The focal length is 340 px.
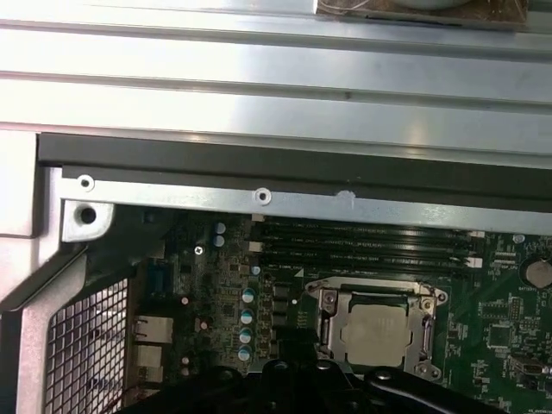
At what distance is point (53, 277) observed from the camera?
10.7 cm

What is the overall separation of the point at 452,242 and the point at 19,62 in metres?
0.348

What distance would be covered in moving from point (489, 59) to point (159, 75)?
258 mm

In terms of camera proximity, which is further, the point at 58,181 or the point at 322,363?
the point at 322,363

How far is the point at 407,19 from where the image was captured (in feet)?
0.872

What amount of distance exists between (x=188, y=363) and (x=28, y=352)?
0.149 meters

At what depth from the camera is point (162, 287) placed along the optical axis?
24.4cm

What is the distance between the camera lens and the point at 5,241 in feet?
0.313

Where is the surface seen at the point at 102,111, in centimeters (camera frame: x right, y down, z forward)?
(-13.2, -7.6, 25.7)

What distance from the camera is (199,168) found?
9.5cm

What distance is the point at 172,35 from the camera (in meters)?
0.261

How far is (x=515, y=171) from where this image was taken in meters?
0.095

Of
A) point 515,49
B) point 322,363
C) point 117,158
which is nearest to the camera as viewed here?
point 117,158

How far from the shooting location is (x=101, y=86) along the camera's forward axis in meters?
0.259

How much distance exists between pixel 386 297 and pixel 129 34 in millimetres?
275

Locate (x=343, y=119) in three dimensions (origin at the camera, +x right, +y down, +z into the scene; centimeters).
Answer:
(5.4, -7.3, 26.9)

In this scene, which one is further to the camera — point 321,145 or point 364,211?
point 321,145

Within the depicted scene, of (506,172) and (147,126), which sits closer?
(506,172)

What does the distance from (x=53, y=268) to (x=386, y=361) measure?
22.1 centimetres

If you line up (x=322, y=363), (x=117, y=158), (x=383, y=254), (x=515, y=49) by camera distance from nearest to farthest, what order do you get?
(x=117, y=158) → (x=322, y=363) → (x=383, y=254) → (x=515, y=49)

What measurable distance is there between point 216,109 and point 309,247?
12.8 cm

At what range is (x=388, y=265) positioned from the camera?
9.69 inches

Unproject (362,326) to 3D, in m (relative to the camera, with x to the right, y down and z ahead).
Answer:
(0.062, 0.082, 0.241)
